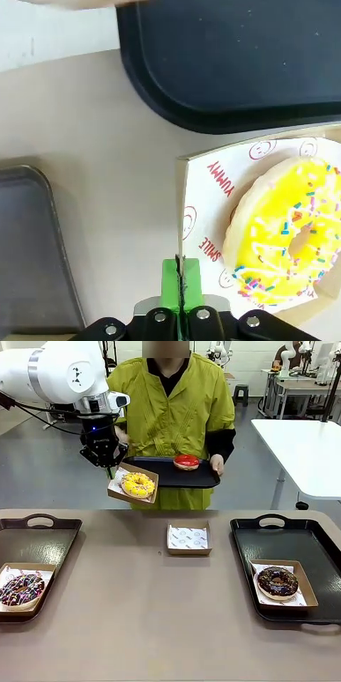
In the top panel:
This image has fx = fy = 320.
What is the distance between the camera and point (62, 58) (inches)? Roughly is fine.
About 12 in from the camera.
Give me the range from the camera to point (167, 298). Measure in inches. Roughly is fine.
It's about 4 in away.
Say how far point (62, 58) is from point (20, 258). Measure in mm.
241 mm
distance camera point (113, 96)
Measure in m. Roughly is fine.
Roughly 0.33 m.
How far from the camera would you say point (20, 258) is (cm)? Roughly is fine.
Its depth is about 35 cm.
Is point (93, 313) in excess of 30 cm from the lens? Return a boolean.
true
